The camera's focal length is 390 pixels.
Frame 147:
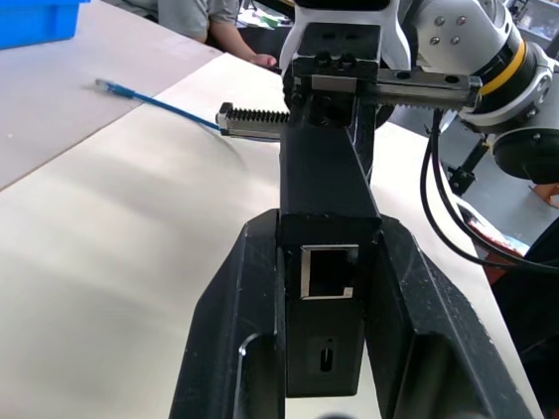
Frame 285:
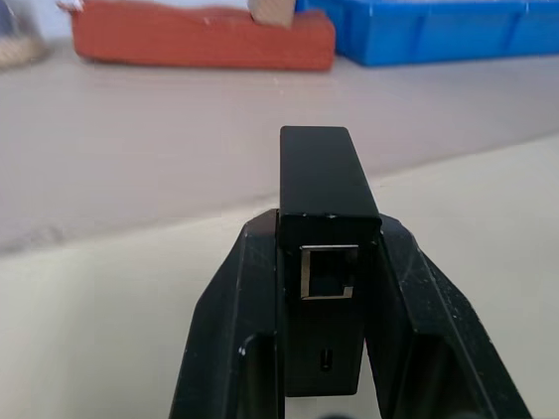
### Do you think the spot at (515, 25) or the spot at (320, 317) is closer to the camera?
spot at (320, 317)

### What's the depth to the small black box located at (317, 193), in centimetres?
7.8

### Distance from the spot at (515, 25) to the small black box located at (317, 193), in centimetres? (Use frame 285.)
44.4

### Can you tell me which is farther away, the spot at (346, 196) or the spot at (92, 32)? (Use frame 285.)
spot at (92, 32)

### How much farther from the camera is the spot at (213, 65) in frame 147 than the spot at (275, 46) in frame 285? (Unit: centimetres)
26.8

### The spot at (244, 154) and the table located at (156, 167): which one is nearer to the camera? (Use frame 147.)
table located at (156, 167)

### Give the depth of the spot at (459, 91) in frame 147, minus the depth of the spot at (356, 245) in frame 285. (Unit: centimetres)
7.3

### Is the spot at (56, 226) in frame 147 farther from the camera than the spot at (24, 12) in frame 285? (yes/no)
No.

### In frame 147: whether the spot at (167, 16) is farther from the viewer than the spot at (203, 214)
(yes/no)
Yes.

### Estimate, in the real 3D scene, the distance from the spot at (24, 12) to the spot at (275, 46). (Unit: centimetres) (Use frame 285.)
23.4

